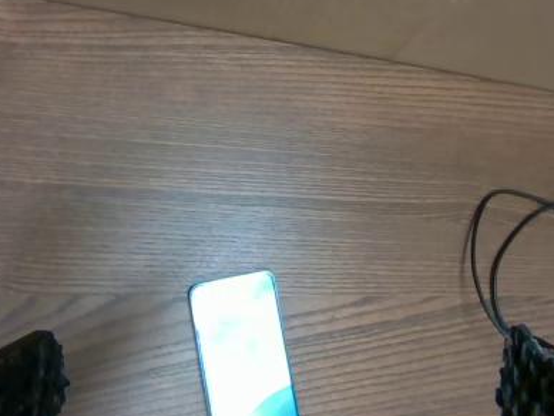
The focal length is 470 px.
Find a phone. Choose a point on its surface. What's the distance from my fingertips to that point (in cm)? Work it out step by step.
Where the fingertips would meet: at (282, 355), depth ≈ 9.5 cm
Phone: at (252, 405), depth ≈ 38.9 cm
Ahead = object depth - fingertip depth = 38.9 - 9.5 = 29.4 cm
Right of the fingertips ≈ -2.8 cm
Down from the fingertips ≈ 14.6 cm
Straight-line distance = sqrt(ahead^2 + right^2 + down^2) = sqrt(29.4^2 + (-2.8)^2 + 14.6^2) = 32.9 cm
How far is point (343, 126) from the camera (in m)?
0.48
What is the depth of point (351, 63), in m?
0.50
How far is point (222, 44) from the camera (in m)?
0.45
